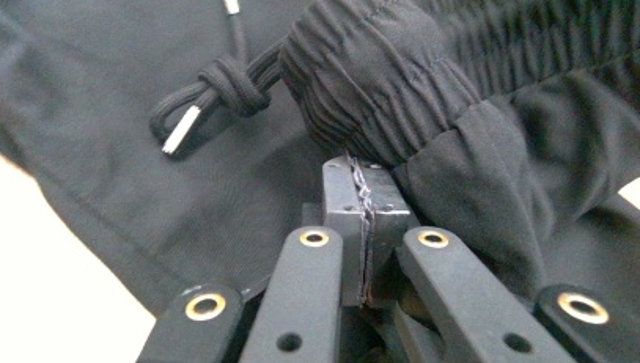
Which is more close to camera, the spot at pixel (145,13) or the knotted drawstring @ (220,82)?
knotted drawstring @ (220,82)

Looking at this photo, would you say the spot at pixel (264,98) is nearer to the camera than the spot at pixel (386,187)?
No.

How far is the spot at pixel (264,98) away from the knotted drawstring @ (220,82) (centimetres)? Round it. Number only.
2

